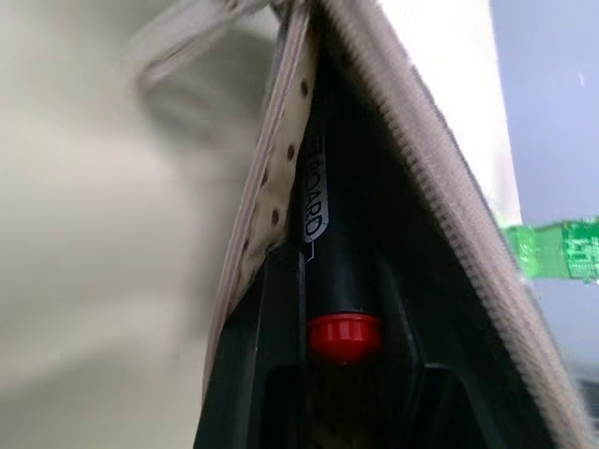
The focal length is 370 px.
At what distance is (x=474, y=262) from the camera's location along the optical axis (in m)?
0.06

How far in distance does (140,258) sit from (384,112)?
3.28 inches

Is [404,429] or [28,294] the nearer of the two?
[404,429]

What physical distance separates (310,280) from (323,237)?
0.01 meters

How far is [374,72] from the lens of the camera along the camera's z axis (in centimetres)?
6.5

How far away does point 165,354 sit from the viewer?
111 millimetres

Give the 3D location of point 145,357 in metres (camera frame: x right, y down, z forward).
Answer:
(-0.043, 0.039, 0.107)

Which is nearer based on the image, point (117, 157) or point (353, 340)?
point (353, 340)

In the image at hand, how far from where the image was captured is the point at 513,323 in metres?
0.06

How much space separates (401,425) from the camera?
2.45 inches

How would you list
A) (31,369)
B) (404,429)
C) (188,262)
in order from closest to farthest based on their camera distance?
(404,429), (31,369), (188,262)

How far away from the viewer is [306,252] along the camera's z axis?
0.08m

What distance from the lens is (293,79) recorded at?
0.235ft

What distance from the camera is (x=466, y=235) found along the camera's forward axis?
6.1cm

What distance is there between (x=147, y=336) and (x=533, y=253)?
38.3 cm

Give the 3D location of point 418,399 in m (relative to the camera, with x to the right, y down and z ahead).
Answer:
(0.020, 0.029, 0.060)

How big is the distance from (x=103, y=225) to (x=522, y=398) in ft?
0.35

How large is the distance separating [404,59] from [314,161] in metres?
0.04

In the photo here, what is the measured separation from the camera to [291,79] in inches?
2.80

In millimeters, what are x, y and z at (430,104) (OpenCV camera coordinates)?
(23, -20, 63)

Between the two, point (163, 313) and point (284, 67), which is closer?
point (284, 67)

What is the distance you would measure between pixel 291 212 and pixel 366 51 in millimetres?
42

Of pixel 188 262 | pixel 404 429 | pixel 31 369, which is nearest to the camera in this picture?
pixel 404 429
